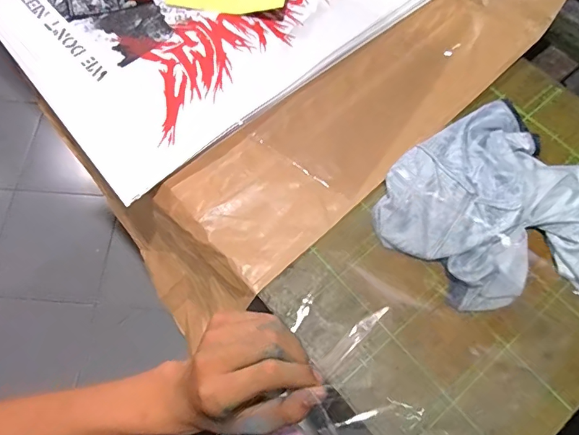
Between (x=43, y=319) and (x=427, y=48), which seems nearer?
(x=427, y=48)

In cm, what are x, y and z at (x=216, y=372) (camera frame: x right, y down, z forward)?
(-4.9, 10.4, 30.6)

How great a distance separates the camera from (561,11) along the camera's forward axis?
0.753 metres

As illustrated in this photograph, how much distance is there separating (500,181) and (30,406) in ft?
1.946

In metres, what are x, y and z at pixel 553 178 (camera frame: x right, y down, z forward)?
(0.358, -0.053, 0.628)

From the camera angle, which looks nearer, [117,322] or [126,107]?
[126,107]

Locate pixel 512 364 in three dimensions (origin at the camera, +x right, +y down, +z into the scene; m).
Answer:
(0.271, 0.178, 0.566)

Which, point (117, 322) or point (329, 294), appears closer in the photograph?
point (329, 294)

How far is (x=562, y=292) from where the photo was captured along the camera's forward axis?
0.609 m

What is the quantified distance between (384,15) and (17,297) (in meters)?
1.393

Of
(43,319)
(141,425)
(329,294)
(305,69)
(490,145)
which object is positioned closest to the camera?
(141,425)

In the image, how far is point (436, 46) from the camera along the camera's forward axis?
0.767 m

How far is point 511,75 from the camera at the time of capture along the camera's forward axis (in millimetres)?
744

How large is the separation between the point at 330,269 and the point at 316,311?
6.0 centimetres

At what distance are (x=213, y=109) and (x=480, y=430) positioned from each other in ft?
1.817

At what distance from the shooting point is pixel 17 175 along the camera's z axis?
1.834 meters

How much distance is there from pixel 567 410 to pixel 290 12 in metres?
0.691

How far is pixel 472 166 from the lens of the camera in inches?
25.00

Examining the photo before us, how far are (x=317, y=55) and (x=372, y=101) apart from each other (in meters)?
0.118

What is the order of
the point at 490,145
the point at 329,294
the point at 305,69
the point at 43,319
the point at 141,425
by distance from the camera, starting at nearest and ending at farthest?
1. the point at 141,425
2. the point at 329,294
3. the point at 490,145
4. the point at 305,69
5. the point at 43,319

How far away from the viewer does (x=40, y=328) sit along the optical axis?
1.439 m

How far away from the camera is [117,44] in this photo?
0.733 m

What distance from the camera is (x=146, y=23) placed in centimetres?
75.5
